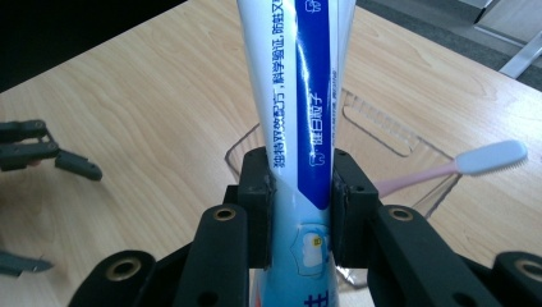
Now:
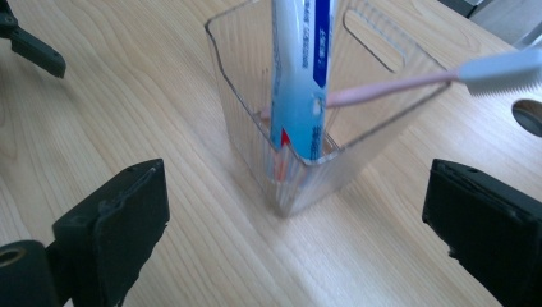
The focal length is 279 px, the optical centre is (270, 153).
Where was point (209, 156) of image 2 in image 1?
hidden
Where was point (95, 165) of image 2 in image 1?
hidden
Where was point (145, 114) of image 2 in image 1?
[176, 214]
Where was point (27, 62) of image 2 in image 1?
[67, 171]
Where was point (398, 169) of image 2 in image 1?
hidden
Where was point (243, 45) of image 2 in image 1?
hidden
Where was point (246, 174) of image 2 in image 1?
hidden
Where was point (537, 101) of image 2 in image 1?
out of view
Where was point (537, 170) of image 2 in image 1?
out of view
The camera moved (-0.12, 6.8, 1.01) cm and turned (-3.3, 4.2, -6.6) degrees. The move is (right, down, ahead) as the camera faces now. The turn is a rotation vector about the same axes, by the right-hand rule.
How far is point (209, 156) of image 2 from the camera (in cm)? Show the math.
In image 1: hidden, so can't triangulate
Depth by eye ≈ 23.8 cm
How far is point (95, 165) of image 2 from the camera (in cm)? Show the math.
In image 1: hidden, so can't triangulate
Depth by eye ≈ 22.8 cm
